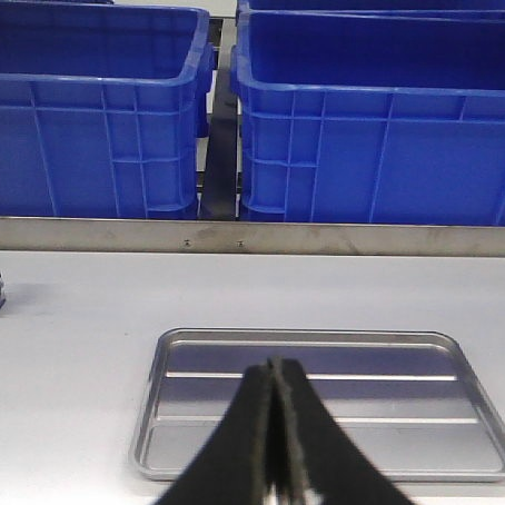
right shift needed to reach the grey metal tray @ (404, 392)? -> yes
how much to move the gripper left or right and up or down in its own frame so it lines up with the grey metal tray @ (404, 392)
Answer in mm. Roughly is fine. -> Move the gripper 97 millimeters to the right and 162 millimeters down.
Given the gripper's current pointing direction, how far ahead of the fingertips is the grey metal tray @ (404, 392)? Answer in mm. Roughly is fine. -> 241 millimeters in the pointing direction.
